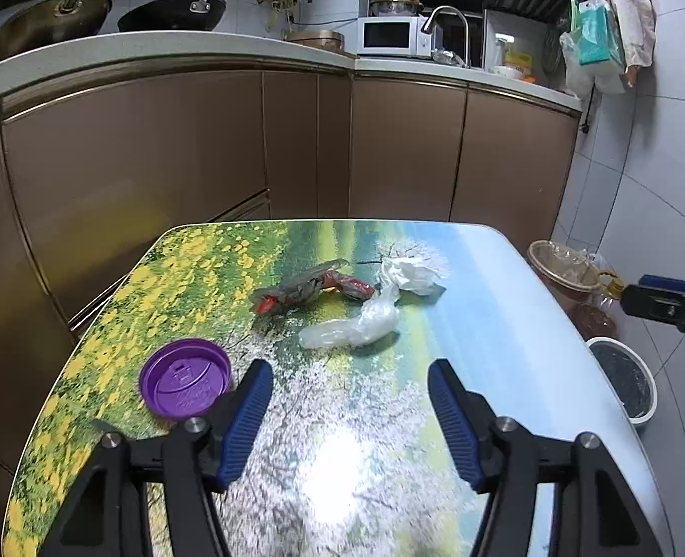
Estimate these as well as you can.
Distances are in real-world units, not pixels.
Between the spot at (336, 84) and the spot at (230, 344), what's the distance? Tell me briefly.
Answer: Just about 100.7 cm.
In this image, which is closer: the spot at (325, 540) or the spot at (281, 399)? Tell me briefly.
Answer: The spot at (325, 540), I think.
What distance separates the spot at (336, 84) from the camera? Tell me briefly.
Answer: 93.8 cm from the camera.
